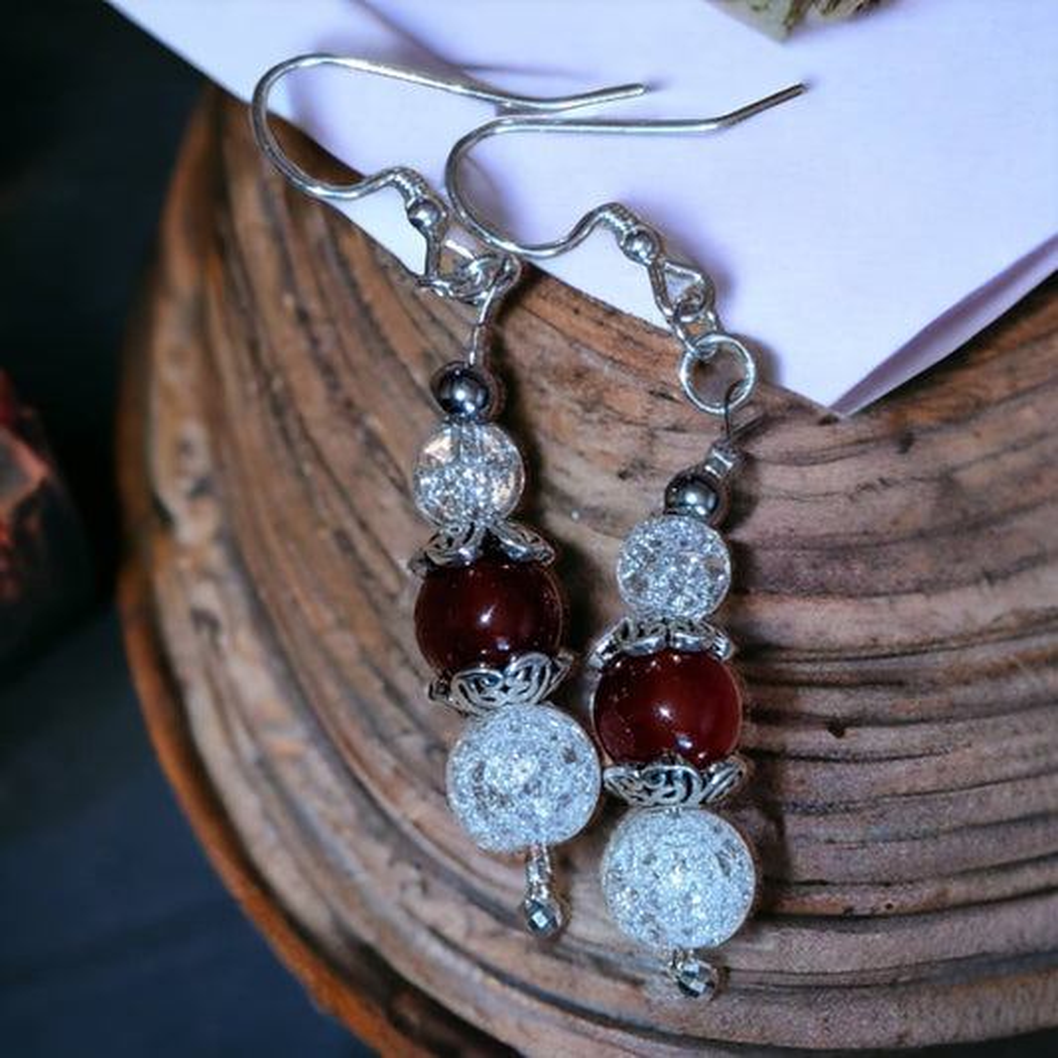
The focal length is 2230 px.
[request] The spot at 663,14 vs the earring at pixel 669,626: how much deeper into the scene is the first?
A: 22 millimeters
B: 40 millimeters
[reply] A
[request] Would you say the silver ear wire at pixel 413,78 lies more than 300 millimeters from where the camera is?
A: Yes
B: No
[reply] B
[request] Tell me how far it is between the glossy red bead at pixel 489,614 and the earring at pixel 669,626.
[reply] 12 millimeters
[request] Estimate how far from the lens the spot at 929,735 is.
A: 210 millimeters
B: 144 millimeters
[reply] B
[request] What's the camera's distance to the glossy red bead at pixel 489,614?
A: 83 millimeters
B: 145 millimeters
[reply] B
[request] Could you tell me how far apart the silver ear wire at pixel 413,78 and the spot at 929,735 really are?
A: 41 millimeters
B: 28 millimeters
C: 59 millimeters
D: 86 millimeters
[reply] C
